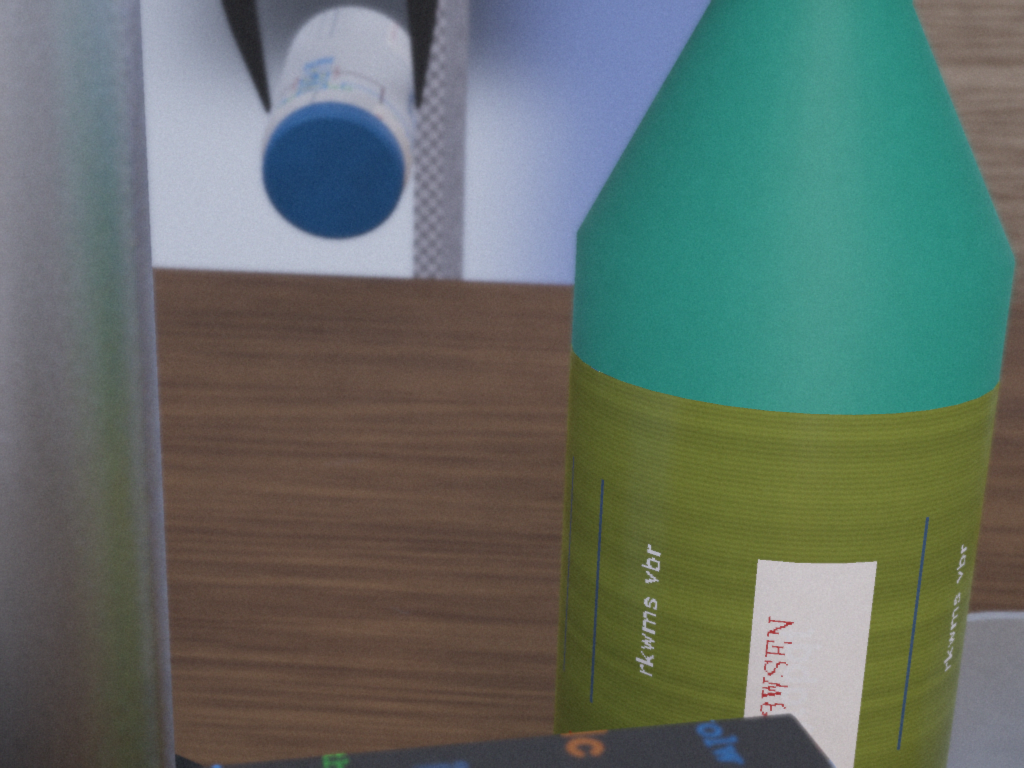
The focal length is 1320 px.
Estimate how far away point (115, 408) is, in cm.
14.2
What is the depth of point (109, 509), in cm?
14.4
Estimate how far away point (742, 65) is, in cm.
16.4
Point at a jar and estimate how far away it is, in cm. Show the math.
Location: (341, 126)
Endpoints: (272, 106), (414, 141)
Apparent span = √((414 − 272)² + (141 − 106)²) = 146 px
Actual span ≈ 6.5 cm
Depth = focal length × actual span / apparent span = 1320 × 6.5 / 146 = 58.8 cm
